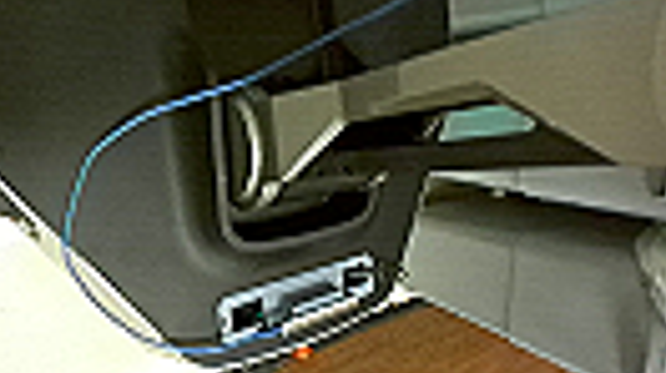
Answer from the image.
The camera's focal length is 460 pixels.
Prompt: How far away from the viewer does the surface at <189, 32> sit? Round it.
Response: The surface at <189, 32> lies at roughly 45 centimeters from the camera.

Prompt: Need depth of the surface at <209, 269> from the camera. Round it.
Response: In camera coordinates, the surface at <209, 269> has a depth of 47 centimeters.

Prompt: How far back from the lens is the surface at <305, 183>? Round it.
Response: The camera is separated from the surface at <305, 183> by 44 centimeters.

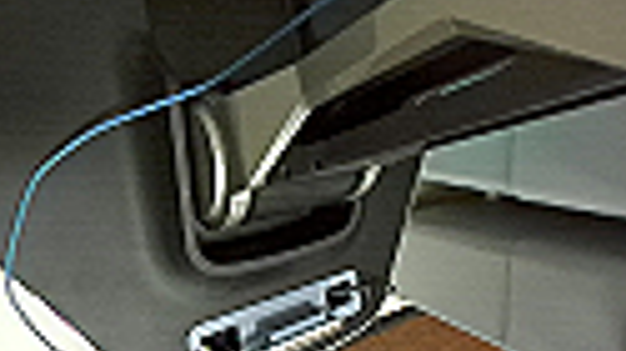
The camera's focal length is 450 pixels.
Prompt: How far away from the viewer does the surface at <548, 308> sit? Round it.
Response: The surface at <548, 308> lies at roughly 76 centimeters from the camera.

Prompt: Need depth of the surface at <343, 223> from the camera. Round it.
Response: In camera coordinates, the surface at <343, 223> has a depth of 53 centimeters.

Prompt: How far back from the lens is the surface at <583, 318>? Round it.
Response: The camera is separated from the surface at <583, 318> by 71 centimeters.

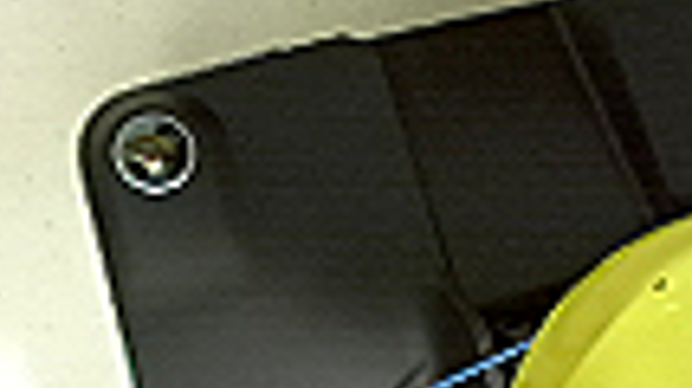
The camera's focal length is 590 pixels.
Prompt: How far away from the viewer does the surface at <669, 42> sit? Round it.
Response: The surface at <669, 42> lies at roughly 48 centimeters from the camera.

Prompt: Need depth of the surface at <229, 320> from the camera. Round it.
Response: In camera coordinates, the surface at <229, 320> has a depth of 41 centimeters.

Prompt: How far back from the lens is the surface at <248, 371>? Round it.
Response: The camera is separated from the surface at <248, 371> by 40 centimeters.

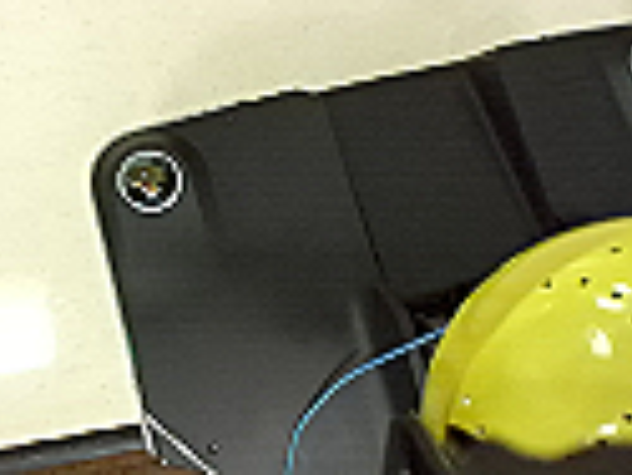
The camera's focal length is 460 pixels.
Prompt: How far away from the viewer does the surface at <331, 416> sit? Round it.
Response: The surface at <331, 416> lies at roughly 39 centimeters from the camera.

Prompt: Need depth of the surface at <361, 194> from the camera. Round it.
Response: In camera coordinates, the surface at <361, 194> has a depth of 47 centimeters.

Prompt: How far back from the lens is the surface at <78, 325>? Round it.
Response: The camera is separated from the surface at <78, 325> by 68 centimeters.

